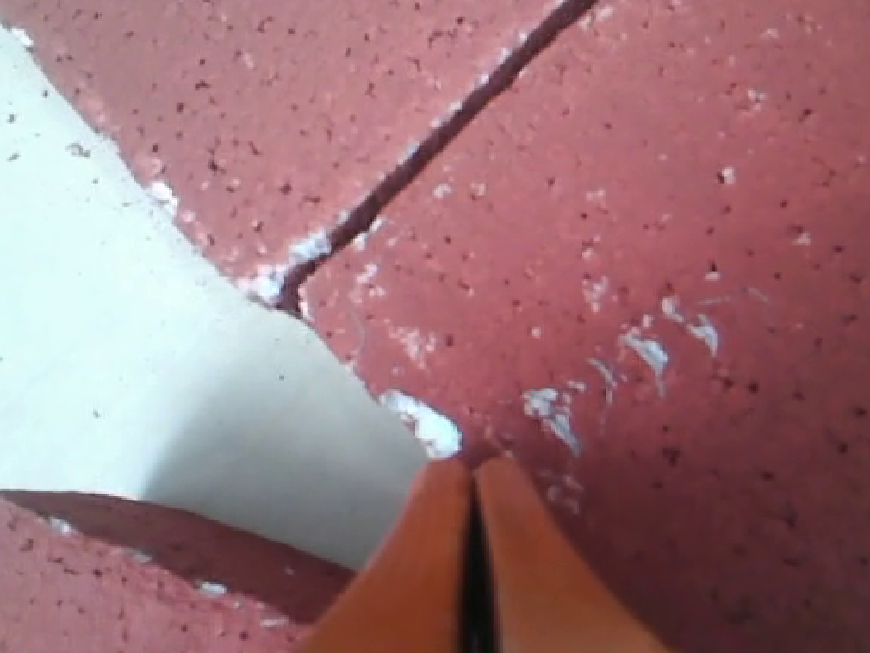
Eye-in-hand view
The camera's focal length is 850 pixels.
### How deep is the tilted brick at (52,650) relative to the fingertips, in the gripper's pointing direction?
1.0 cm

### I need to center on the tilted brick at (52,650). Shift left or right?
Left

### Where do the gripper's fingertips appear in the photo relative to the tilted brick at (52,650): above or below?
Above

